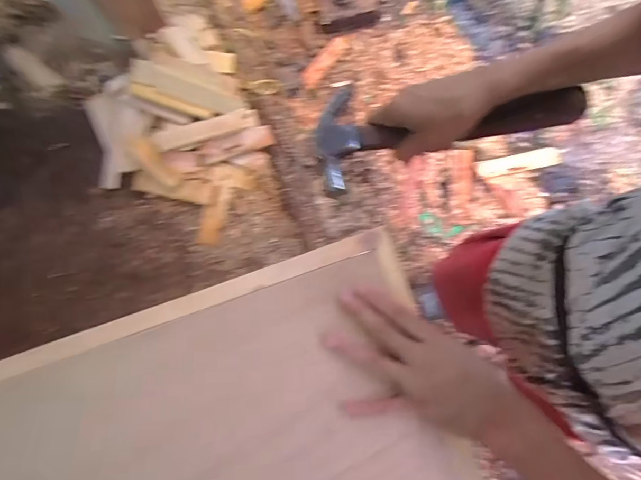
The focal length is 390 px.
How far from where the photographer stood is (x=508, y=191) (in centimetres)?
141.6

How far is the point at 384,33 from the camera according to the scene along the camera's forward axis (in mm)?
1559

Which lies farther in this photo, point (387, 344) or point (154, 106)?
point (154, 106)

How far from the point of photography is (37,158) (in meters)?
1.454

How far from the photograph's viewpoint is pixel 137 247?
1341 millimetres

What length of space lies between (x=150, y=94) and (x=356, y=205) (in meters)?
0.820

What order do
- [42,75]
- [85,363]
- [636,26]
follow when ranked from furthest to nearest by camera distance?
[42,75] → [85,363] → [636,26]

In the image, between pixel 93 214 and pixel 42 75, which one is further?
pixel 42 75

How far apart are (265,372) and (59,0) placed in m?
1.305

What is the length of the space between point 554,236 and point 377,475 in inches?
12.96

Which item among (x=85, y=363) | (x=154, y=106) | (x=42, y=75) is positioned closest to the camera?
(x=85, y=363)

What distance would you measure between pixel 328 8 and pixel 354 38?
6.14 inches

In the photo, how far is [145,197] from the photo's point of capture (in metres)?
1.347

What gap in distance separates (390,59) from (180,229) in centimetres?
104.8

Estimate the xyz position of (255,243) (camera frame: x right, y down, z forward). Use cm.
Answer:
(-22.1, 1.3, 130.3)

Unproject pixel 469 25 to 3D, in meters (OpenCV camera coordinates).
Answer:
(0.607, -0.871, 1.565)

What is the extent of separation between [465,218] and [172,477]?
126.3 centimetres

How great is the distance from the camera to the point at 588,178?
1412 mm

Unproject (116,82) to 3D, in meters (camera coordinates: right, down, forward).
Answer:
(-0.719, -0.557, 1.358)

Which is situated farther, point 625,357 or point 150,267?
point 150,267

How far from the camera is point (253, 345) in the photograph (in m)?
0.397

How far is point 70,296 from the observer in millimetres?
1316

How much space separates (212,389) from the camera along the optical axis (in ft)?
1.302
